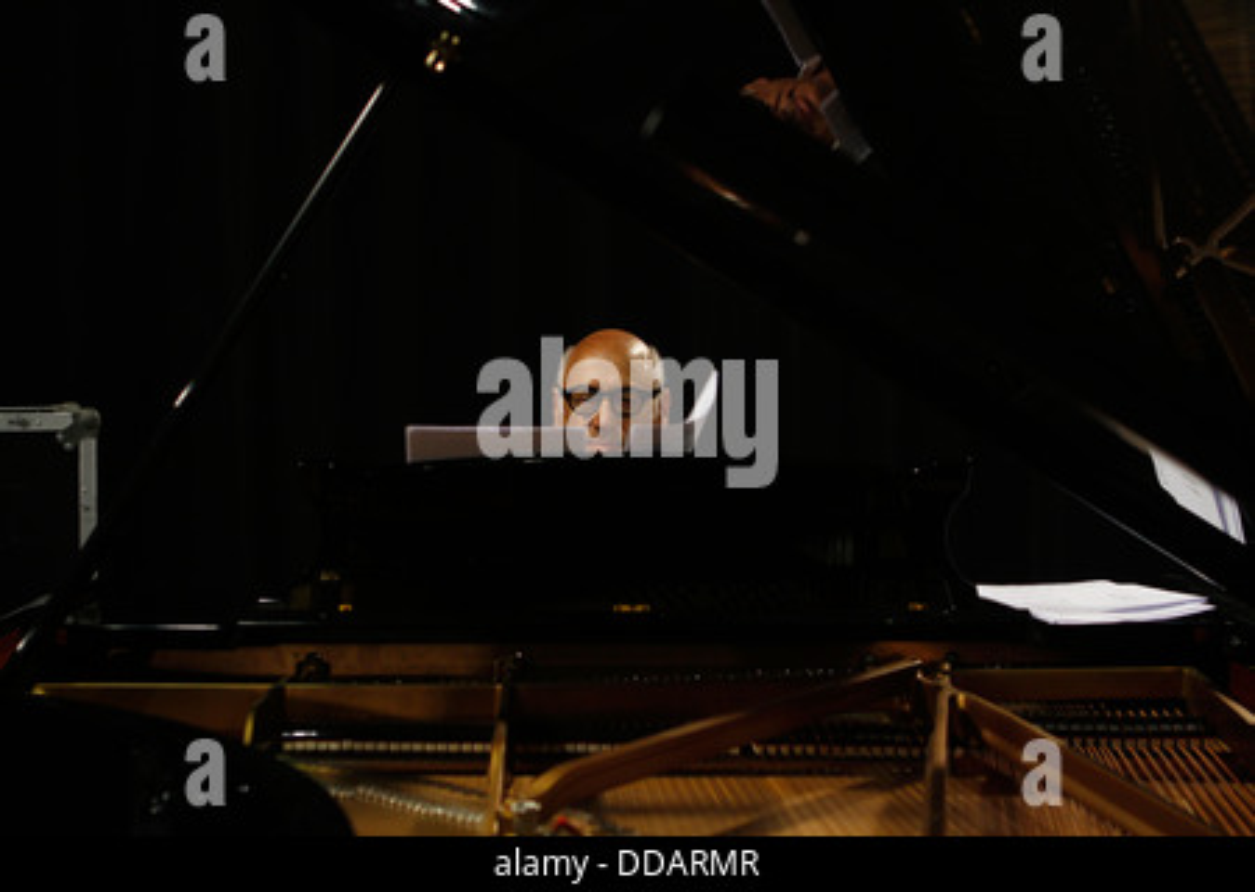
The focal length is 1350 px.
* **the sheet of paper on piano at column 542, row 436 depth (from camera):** 2.08 m
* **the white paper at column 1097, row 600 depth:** 1.69 m
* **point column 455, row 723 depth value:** 1.47 m
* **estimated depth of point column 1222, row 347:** 1.46 m
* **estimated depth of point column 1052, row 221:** 1.48 m
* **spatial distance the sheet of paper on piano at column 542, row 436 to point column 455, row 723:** 0.69 m
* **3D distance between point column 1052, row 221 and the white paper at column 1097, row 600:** 0.50 m
